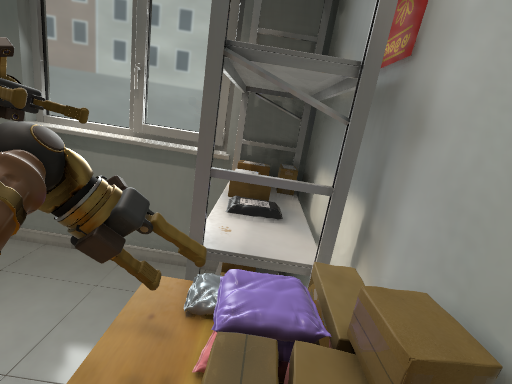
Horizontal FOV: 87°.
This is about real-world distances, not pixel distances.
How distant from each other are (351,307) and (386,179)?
0.32m

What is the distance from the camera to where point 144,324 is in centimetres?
49.9

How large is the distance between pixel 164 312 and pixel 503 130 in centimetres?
62.1

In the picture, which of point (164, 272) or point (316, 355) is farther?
point (164, 272)

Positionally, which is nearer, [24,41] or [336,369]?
[336,369]

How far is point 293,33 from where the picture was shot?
151.5cm

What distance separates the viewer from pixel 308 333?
40.3 cm

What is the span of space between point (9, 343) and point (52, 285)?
0.42 meters

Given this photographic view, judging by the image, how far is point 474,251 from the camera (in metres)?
0.36

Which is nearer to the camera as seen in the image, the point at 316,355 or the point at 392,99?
the point at 316,355

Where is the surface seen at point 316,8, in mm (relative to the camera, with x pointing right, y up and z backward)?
(347, 1051, -1543)

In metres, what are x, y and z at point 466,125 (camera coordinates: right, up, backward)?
(0.319, 0.101, -0.409)

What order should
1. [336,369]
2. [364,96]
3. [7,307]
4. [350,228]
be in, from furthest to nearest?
[7,307] > [350,228] > [364,96] > [336,369]

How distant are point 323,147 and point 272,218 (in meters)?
0.46

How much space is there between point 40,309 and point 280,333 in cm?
161.2

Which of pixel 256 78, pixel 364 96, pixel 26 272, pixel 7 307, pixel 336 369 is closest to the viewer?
pixel 336 369

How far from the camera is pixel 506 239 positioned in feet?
1.04

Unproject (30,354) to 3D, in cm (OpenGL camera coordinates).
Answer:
(-99.1, -71.4, -118.4)

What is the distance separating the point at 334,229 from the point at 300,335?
405 mm

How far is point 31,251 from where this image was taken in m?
1.90

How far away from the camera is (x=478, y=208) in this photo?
0.36 metres

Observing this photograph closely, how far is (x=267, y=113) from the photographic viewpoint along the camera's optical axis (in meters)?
1.71

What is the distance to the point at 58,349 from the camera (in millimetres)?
1227
